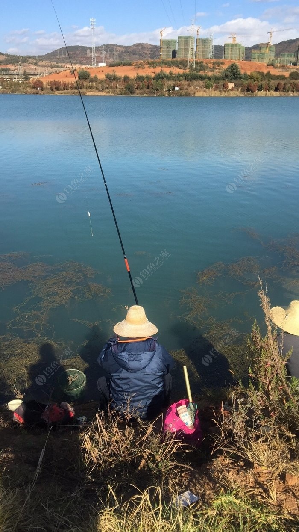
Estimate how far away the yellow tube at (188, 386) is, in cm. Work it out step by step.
Endpoints: (184, 365), (190, 403)
Actual size ≈ 30.1 cm
Apparent size = sqrt((190 - 184)^2 + (403 - 365)^2) = 38 px
Focal length ≈ 390 px
Distance = focal length * actual size / apparent size = 390 * 30.1 / 38 = 308.9 cm
